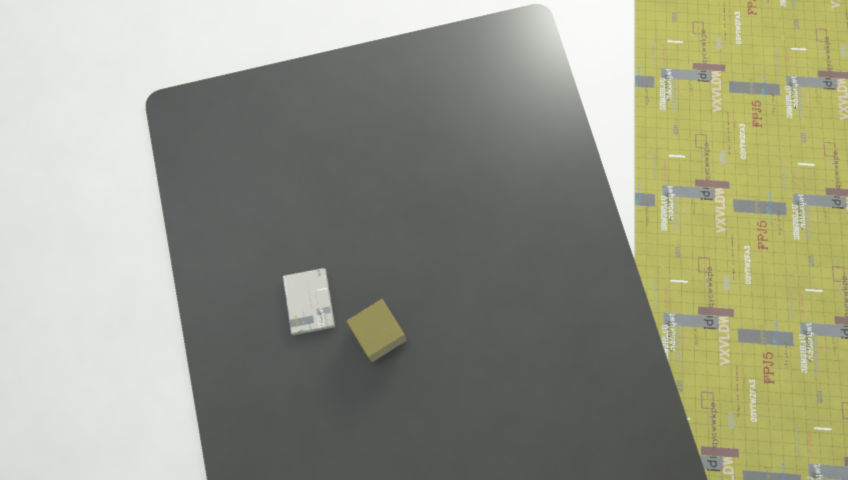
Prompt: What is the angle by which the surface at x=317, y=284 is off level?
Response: roughly 0 deg

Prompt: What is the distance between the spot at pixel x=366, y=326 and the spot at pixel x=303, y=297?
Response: roughly 7.7 centimeters

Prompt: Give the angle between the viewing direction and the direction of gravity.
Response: roughly 15 deg

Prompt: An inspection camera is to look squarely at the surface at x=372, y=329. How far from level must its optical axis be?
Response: roughly 90 deg

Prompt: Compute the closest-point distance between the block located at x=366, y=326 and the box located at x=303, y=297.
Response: roughly 1.5 centimeters

